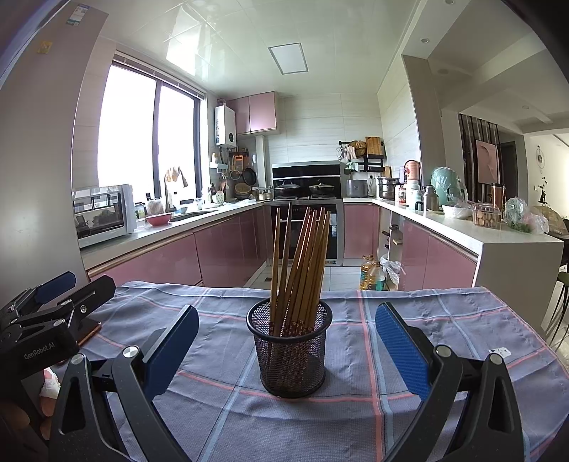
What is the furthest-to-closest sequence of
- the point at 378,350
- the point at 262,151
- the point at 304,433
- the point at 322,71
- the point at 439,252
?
1. the point at 262,151
2. the point at 322,71
3. the point at 439,252
4. the point at 378,350
5. the point at 304,433

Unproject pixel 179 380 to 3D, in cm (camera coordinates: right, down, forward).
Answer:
(-14.0, 17.6, 22.2)

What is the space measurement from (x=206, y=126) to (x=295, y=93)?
4.203 feet

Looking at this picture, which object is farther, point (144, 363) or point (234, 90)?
point (234, 90)

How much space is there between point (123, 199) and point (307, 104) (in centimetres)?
266.0

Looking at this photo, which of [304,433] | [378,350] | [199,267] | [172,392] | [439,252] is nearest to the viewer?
[304,433]

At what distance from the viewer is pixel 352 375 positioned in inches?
8.87

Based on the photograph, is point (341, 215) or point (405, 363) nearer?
point (405, 363)

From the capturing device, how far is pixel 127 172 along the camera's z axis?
130.6cm

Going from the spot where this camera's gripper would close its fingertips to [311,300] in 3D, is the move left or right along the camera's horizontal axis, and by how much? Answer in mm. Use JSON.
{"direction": "right", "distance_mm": 28}

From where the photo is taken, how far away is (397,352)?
0.276 feet

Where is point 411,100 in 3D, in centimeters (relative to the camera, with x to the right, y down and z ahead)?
(106.0, -123.0, 130.7)

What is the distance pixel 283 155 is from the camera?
2.80m

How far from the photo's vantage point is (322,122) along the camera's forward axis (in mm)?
2570

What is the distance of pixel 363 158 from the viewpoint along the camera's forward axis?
8.420ft

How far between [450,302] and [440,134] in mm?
1734

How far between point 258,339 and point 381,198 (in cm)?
221.9

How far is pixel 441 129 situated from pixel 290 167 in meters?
1.90

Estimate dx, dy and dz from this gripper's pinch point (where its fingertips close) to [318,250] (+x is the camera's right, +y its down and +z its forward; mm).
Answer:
(38, -32, 127)

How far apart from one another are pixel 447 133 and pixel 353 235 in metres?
2.24

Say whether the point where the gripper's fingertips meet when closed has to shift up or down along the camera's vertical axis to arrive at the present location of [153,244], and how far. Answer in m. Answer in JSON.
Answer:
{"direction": "up", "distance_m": 0.044}

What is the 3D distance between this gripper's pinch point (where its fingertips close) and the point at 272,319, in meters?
0.12

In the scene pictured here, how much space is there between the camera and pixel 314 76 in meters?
1.95

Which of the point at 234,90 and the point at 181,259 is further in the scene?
the point at 234,90

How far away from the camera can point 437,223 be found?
0.73 m

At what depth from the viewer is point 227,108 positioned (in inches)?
89.60

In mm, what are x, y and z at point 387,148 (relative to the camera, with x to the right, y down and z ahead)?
(1295, -1254, 2384)
